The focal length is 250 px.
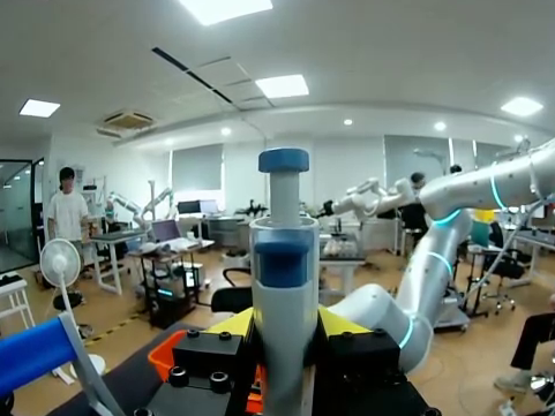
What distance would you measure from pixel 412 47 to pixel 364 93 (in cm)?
134.3

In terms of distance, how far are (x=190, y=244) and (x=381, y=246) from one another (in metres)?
4.087

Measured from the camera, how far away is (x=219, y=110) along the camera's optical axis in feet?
12.212

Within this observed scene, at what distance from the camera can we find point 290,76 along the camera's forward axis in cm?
259.6

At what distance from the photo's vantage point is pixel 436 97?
2.756 meters

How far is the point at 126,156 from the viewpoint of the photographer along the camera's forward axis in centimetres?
482.5

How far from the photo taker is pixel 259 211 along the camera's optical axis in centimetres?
472.2

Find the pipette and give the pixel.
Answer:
[284, 300]

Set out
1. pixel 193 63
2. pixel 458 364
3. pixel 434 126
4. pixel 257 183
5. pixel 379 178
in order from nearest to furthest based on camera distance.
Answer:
pixel 458 364 → pixel 193 63 → pixel 434 126 → pixel 379 178 → pixel 257 183

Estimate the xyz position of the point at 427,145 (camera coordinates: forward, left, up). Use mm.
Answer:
(4594, -3307, 1425)

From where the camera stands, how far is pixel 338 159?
16.541 ft

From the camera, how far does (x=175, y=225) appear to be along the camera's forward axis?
2.397 m

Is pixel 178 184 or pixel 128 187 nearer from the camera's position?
pixel 128 187

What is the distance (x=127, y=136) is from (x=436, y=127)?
20.276 ft

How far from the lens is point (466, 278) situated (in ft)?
8.664

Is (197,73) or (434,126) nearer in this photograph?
(197,73)

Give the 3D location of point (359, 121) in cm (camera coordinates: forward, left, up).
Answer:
(409.0, -147.2, 158.5)

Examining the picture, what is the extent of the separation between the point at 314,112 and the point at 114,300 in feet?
12.998
